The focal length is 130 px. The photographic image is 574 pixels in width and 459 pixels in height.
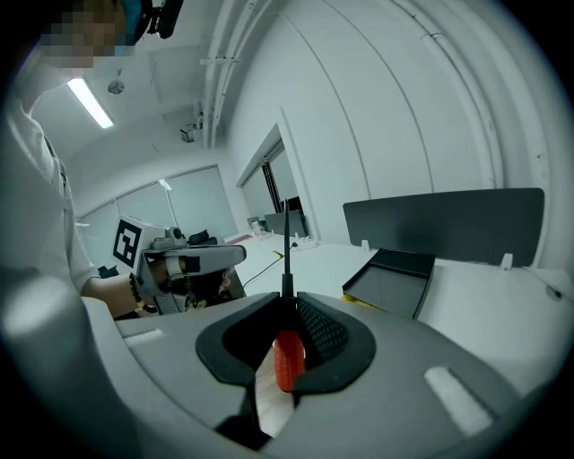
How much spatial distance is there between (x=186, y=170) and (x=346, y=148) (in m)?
3.084

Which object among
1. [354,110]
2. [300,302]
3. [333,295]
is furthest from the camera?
[354,110]

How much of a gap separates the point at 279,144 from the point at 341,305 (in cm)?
163.3

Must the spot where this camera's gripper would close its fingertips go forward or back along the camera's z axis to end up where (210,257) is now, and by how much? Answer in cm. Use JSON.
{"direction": "forward", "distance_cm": 4.9}

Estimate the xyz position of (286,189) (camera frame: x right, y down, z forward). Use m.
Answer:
(-0.020, -0.447, 1.613)

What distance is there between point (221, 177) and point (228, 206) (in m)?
0.679

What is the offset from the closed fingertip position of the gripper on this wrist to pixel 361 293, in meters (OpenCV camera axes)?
(0.209, 0.132, 0.216)

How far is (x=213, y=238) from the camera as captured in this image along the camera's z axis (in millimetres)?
1876

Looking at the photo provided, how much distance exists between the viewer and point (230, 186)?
9.247 ft

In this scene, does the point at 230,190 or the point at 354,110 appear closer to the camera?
the point at 354,110

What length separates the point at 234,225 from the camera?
289.7 cm

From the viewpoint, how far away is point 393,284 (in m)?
0.303

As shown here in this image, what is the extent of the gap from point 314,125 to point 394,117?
1.616 ft

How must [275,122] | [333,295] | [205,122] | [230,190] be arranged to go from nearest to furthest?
[333,295] < [275,122] < [205,122] < [230,190]

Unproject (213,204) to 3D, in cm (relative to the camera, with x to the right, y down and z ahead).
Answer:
(-161.1, -45.9, 266.5)

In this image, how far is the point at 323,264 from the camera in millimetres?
652

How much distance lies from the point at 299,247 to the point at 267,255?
0.260 meters

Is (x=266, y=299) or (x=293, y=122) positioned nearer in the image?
(x=266, y=299)

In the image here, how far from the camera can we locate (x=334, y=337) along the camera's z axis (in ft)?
0.192

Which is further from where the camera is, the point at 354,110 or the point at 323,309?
the point at 354,110

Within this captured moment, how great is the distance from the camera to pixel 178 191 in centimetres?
230.8

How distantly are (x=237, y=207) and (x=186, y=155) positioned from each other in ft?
5.409

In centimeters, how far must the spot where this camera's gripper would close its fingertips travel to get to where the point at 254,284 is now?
62.3

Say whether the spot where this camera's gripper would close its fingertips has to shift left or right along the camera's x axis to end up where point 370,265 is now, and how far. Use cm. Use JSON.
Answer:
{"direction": "right", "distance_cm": 29.0}

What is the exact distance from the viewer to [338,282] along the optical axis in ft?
1.596

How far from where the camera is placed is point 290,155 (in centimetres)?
101.7

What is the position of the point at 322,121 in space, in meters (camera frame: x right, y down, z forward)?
(0.209, -0.640, 0.692)
